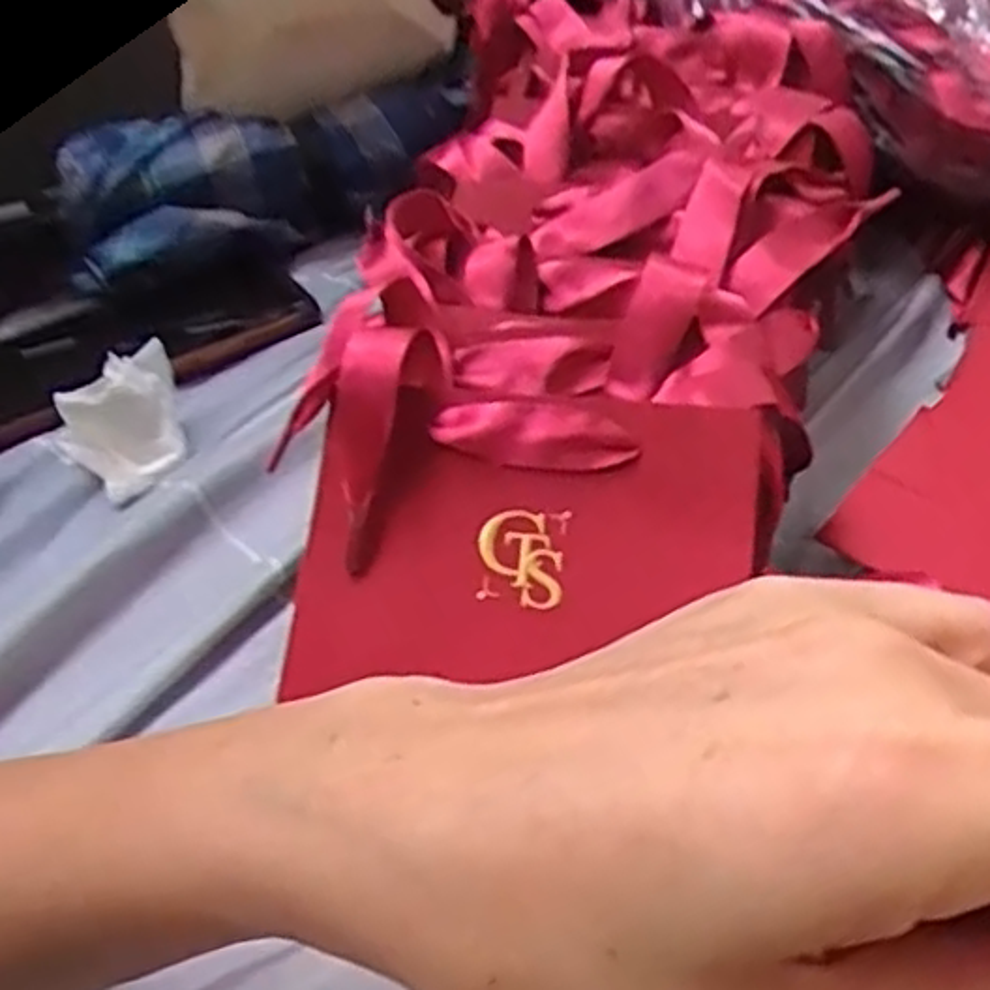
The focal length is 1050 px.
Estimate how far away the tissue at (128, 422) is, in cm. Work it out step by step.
Edge pixels: (60, 450), (172, 368)
True size ≈ 5.6 cm
Apparent size = √((172 − 60)² + (450 − 368)²) = 139 px
Depth = focal length × true size / apparent size = 1050 × 5.6 / 139 = 42.3 cm
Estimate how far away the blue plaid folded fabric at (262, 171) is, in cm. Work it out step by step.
Edge pixels: (58, 200), (465, 114)
True size ≈ 22.1 cm
Apparent size = √((465 − 58)² + (200 − 114)²) = 416 px
Depth = focal length × true size / apparent size = 1050 × 22.1 / 416 = 55.8 cm
